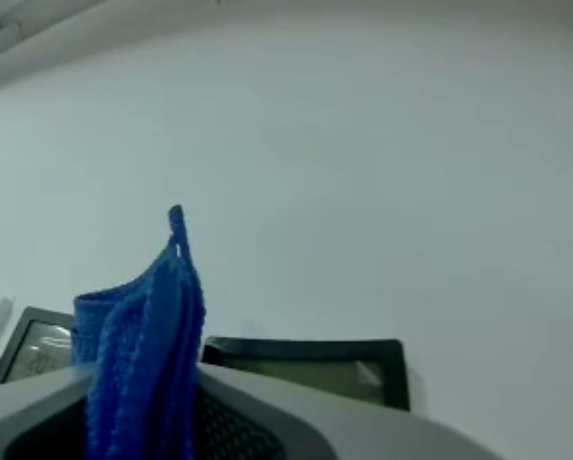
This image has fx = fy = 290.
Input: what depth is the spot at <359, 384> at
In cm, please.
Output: 10.6 centimeters
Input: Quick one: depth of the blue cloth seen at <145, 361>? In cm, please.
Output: 7.3 centimeters
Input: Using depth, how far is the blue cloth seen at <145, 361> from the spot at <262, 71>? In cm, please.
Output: 34.2 centimeters
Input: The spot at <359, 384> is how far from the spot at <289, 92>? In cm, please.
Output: 26.0 centimeters
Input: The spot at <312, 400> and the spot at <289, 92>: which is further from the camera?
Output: the spot at <289, 92>
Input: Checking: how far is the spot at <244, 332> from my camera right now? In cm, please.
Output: 13.3 centimeters
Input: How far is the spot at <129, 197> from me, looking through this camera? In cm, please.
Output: 20.5 centimeters
